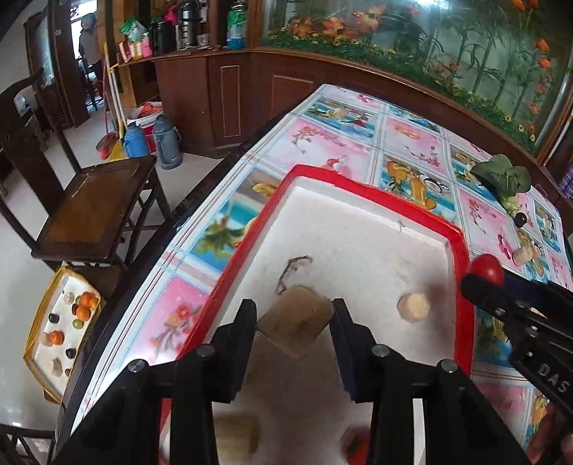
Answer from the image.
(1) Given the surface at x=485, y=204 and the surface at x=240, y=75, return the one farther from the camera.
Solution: surface at x=240, y=75
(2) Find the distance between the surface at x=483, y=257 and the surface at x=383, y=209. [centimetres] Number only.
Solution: 12.4
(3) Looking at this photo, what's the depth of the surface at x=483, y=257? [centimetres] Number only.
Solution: 12.2
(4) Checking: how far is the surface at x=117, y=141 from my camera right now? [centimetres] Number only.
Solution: 145.9
